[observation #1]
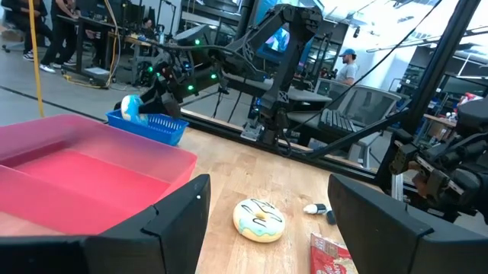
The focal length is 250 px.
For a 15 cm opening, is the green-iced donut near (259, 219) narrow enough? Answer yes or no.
Yes
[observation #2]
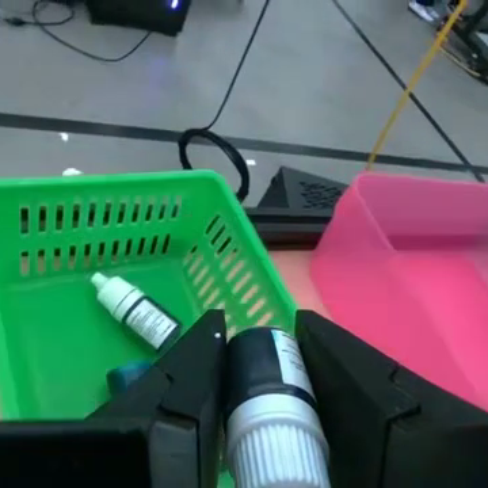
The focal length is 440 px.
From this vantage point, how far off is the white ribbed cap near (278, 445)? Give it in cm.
6.8 cm
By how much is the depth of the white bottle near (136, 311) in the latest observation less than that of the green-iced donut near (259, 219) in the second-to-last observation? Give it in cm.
17.0 cm
